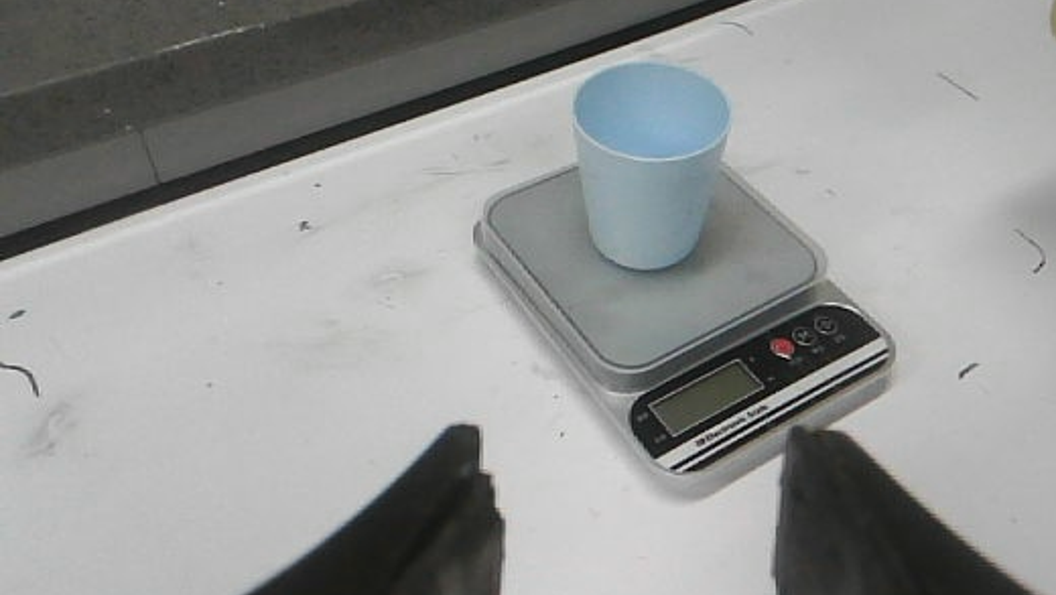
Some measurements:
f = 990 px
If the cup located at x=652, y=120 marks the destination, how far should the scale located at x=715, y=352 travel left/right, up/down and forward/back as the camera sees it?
Left by 3.1 cm; up by 11.5 cm; forward by 1.6 cm.
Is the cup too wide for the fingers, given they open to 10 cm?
No.
